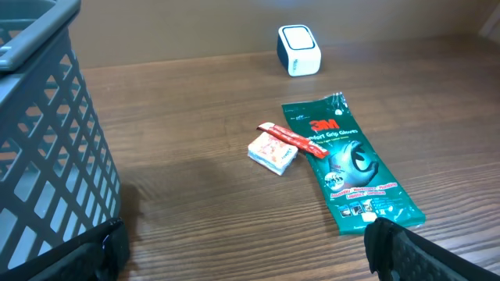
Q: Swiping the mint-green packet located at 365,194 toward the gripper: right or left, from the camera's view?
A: Left
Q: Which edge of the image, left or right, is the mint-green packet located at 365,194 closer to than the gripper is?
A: Right
